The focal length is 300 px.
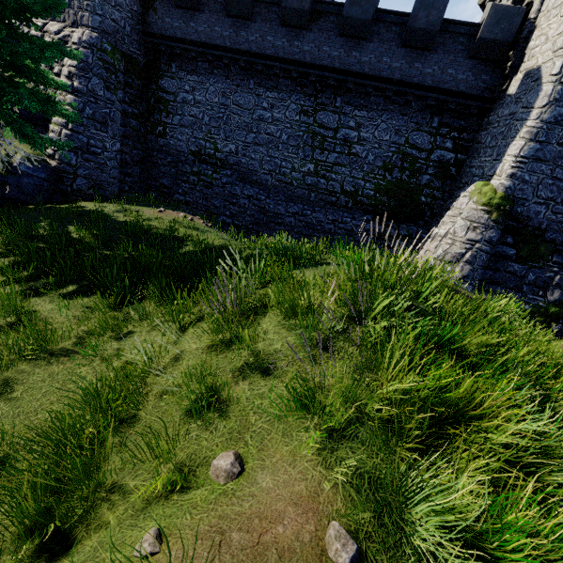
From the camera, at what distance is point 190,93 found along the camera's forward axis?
59.1ft

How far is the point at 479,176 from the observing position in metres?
13.8

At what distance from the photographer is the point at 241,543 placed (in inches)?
92.1

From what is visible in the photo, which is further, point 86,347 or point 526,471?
point 86,347

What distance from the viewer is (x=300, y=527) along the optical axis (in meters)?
2.53

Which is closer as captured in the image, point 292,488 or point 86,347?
point 292,488

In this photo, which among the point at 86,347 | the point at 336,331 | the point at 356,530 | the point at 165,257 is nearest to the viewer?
the point at 356,530

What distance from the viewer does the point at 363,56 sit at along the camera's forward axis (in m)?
14.9

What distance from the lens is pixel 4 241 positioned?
31.4 ft

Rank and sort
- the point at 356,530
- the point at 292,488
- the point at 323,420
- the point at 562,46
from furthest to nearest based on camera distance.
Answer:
1. the point at 562,46
2. the point at 323,420
3. the point at 292,488
4. the point at 356,530

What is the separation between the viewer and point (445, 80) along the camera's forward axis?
1429 centimetres

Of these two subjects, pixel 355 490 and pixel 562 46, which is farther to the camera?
pixel 562 46

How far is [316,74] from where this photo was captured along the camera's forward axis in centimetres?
1569

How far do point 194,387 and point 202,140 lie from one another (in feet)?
59.1

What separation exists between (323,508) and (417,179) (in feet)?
55.6

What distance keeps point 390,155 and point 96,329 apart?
628 inches

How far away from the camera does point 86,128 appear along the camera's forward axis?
1506cm

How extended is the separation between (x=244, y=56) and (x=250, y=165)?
5.45m

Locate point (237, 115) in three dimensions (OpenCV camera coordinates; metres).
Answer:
(-2.59, -9.71, 17.69)

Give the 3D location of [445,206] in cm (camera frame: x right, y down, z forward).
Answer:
(837, -382, 1550)

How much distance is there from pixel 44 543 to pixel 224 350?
281 centimetres

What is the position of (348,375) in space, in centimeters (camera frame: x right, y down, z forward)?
(85, 121, 385)

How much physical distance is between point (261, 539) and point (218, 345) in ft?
9.28
